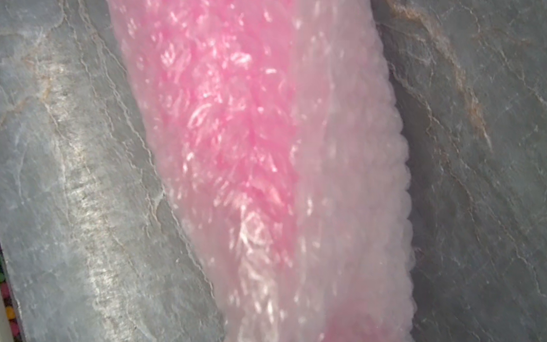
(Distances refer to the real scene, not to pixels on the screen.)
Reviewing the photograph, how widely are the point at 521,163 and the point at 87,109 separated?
0.915 feet

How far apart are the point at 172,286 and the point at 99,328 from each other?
1.76 inches

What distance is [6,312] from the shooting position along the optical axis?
0.198 meters

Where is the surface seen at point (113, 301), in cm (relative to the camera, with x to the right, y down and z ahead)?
(-9.1, 6.8, 20.3)

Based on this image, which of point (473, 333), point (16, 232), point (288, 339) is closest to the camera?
point (288, 339)

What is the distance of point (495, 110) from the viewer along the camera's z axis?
0.239 metres

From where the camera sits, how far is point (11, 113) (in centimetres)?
19.8

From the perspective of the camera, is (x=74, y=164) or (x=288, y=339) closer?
(x=288, y=339)

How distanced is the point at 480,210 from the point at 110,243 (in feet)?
0.761

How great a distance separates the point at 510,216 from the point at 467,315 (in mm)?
67

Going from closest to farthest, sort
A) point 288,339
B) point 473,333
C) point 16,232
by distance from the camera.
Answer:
point 288,339 < point 16,232 < point 473,333

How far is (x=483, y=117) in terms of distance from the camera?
23.8 centimetres

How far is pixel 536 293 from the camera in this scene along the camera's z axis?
24.0 cm

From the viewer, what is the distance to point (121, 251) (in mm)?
204

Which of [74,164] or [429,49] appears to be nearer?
[74,164]

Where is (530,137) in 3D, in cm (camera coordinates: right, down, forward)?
(17.6, -2.2, 24.3)

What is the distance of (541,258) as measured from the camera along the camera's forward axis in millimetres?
241

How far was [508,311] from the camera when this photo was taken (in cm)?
23.7

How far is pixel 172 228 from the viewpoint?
209 mm

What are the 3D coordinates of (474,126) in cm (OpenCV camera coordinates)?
(13.4, -2.8, 23.7)

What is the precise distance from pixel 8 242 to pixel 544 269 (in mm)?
332

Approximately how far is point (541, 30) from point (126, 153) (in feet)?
0.942
